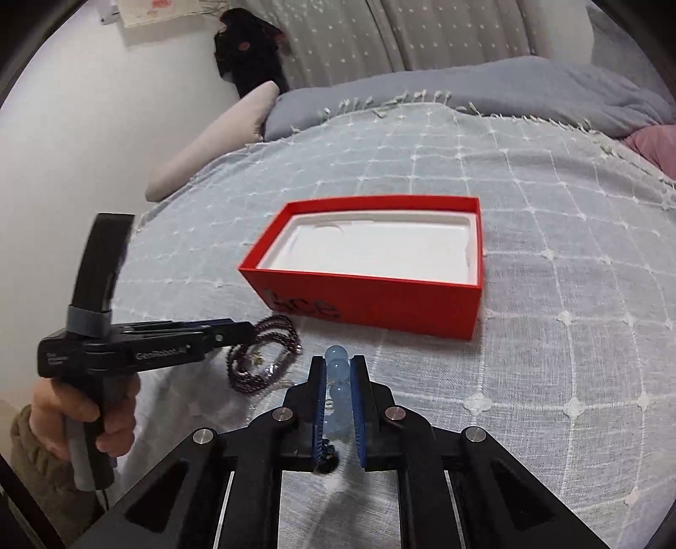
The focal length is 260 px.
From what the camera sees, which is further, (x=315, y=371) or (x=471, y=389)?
(x=471, y=389)

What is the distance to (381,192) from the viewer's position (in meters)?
0.310

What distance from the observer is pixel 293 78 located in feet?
5.533

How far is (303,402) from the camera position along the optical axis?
0.087 meters

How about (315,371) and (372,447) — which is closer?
(372,447)

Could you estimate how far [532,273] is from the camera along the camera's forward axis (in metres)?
0.174

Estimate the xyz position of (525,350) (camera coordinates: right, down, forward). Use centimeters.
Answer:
(12.6, 3.6, 14.1)

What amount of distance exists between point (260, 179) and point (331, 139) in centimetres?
20.2

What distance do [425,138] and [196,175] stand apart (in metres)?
0.730

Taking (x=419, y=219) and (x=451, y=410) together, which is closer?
(x=451, y=410)

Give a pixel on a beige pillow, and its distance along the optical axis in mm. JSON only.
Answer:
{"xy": [211, 139], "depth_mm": 728}

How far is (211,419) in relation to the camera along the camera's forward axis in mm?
183

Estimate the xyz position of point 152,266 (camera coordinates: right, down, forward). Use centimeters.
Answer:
(-38.4, -6.4, 43.3)

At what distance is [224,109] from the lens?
1586mm

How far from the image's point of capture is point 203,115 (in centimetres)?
143.5

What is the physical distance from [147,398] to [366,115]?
2.432 feet

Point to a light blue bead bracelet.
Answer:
[338, 380]

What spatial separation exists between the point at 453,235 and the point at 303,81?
2.426 m

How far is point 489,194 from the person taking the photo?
25.1 centimetres
